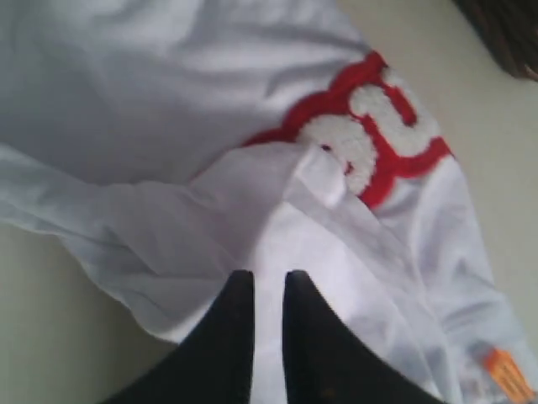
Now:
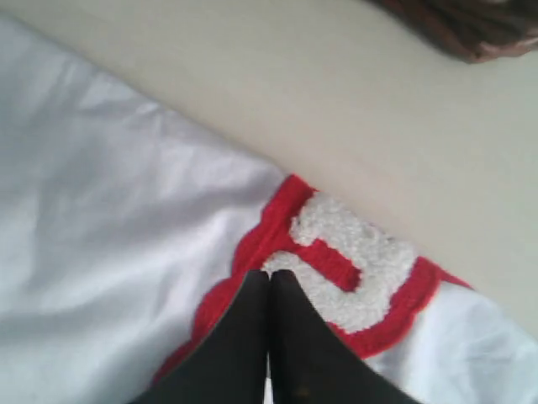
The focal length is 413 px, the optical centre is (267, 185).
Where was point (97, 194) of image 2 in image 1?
[294, 65]
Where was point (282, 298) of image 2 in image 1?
on the gripper
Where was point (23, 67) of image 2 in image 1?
out of view
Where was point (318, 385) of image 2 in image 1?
on the gripper
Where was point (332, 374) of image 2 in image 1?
on the gripper
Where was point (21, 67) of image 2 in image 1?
out of view
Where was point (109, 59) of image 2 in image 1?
out of view
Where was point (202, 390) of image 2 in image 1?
on the gripper
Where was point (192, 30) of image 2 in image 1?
out of view
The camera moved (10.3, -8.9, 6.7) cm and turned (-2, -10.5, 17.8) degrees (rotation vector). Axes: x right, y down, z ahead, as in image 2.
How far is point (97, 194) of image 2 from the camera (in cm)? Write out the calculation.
Match in image 1: (294, 65)
Lens distortion: small
With the camera's turn undone = (294, 65) rotated by (2, 10.5, -17.8) degrees = (329, 32)
Shift in x = 329 − 97 = 232 px
Pixels from centre = 329 − 267 = 62 px
Depth = (focal length × move right − pixels from centre × move ahead) ÷ shift = (413 × 10.3 − 62 × 6.7) ÷ 232 = (4253.9 − 415.4) ÷ 232 = 3838.5 ÷ 232 = 16.5 cm
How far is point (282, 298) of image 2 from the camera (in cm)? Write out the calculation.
Match in image 1: it moves with the camera, so can't triangulate
Estimated depth ≈ 9.8 cm
